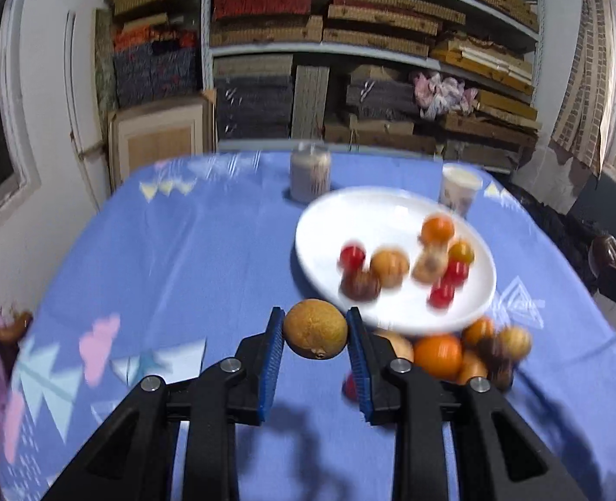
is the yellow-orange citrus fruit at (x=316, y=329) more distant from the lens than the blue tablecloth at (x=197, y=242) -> No
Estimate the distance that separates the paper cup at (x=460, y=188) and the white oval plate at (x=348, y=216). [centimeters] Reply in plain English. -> The distance from the paper cup at (x=460, y=188) to the white oval plate at (x=348, y=216) is 18.3 cm.
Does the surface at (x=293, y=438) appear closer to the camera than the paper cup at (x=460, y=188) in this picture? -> Yes
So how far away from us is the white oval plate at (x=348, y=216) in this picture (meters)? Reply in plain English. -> In camera coordinates, the white oval plate at (x=348, y=216) has a depth of 0.374 m.
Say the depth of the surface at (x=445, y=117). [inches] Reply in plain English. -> The distance between the lens and the surface at (x=445, y=117) is 42.2 in.
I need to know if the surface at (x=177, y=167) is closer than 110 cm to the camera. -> Yes
